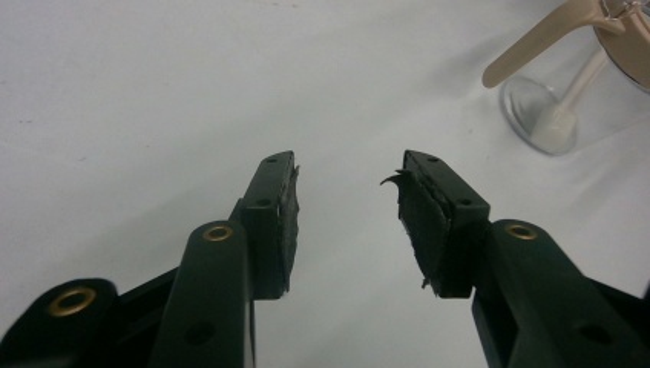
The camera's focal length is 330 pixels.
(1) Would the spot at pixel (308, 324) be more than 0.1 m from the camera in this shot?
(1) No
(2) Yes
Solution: 2
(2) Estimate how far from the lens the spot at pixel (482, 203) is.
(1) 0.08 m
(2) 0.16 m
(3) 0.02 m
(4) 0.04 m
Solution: 1
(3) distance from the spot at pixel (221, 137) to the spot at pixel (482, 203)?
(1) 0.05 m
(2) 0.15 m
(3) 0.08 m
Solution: 2
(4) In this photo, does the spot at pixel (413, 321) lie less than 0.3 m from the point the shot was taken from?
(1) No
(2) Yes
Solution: 2
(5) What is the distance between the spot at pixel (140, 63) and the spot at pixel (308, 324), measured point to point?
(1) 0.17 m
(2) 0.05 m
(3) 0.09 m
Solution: 1
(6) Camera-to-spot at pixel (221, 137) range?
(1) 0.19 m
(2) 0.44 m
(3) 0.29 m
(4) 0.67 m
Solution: 1
